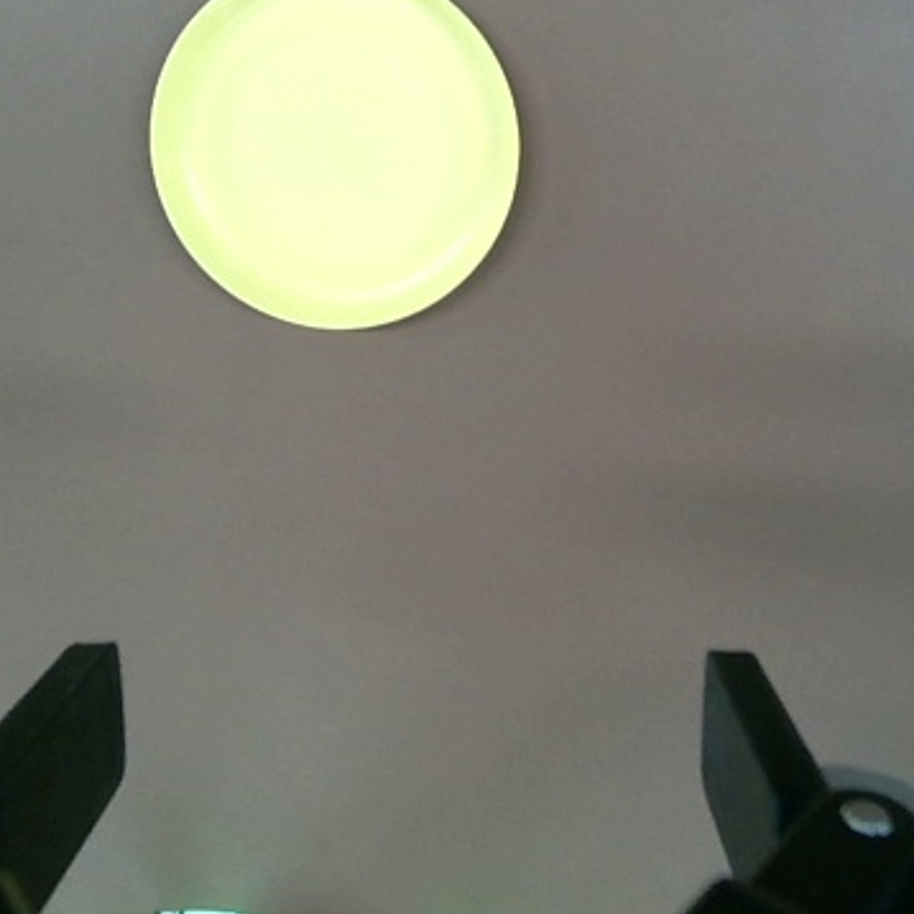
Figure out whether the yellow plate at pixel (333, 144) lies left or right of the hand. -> left
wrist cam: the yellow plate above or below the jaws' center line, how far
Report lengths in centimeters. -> 10.7 cm up
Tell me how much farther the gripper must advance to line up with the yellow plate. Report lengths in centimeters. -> 36.1 cm
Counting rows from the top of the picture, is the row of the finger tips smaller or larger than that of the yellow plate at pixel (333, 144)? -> larger
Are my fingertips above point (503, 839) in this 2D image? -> yes
